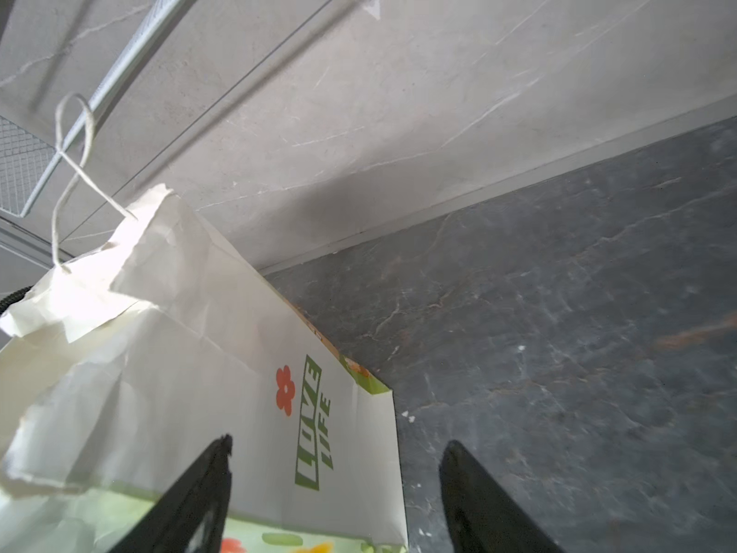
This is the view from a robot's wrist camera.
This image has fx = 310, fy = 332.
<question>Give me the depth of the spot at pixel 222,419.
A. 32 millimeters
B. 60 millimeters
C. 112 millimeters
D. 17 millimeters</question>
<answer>C.</answer>
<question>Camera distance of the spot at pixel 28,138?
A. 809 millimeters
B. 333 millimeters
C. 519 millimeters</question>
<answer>B.</answer>
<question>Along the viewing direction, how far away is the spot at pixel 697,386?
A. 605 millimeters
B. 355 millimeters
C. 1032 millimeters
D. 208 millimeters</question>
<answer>D.</answer>
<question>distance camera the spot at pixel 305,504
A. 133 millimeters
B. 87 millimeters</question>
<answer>A.</answer>
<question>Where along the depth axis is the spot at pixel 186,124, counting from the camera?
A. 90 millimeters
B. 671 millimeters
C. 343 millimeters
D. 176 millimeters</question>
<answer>C.</answer>
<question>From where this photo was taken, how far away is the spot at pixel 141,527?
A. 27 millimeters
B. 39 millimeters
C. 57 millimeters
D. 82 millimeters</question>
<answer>C.</answer>
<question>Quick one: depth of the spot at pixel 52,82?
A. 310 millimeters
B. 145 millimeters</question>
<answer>A.</answer>
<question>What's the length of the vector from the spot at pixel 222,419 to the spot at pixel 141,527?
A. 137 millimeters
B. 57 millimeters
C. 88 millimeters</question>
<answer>B.</answer>
